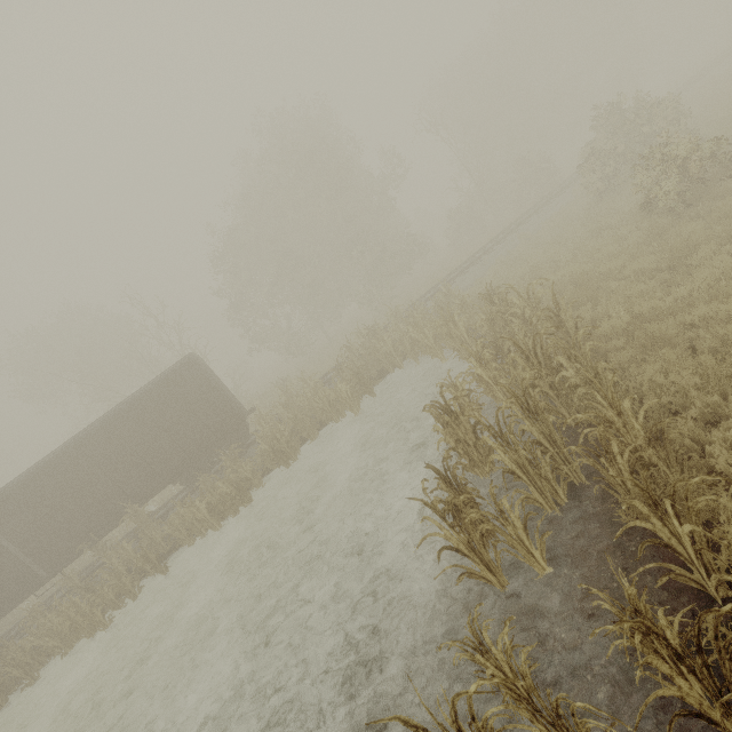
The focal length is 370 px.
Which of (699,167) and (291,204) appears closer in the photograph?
(699,167)

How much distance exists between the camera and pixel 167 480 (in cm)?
1527

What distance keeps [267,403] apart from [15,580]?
41.9ft

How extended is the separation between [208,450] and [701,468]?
15.8m

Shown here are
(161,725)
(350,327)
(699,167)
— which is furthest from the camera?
(350,327)

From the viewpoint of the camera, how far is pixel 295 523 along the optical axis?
10.2 m

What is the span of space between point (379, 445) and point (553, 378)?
591 centimetres

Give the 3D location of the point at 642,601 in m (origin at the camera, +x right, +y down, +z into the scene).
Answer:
(2.03, 1.73, 2.69)

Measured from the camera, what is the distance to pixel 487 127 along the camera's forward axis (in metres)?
33.9

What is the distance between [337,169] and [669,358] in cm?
2308

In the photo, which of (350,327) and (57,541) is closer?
(57,541)

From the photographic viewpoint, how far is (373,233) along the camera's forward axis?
86.6 ft

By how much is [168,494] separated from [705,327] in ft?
71.2

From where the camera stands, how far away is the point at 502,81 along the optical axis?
3303cm

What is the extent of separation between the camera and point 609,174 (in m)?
15.0

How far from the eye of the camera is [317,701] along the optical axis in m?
5.28

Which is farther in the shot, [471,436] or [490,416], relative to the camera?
[490,416]

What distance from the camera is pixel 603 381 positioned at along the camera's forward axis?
5.34 metres

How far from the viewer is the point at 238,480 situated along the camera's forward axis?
42.9 feet

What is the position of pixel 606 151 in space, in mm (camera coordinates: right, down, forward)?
(9579, -8533, 14562)

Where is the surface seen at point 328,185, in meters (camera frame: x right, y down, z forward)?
(-2.42, -11.75, 23.88)

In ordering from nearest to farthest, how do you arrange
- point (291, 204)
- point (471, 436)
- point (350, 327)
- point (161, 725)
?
point (471, 436) → point (161, 725) → point (291, 204) → point (350, 327)
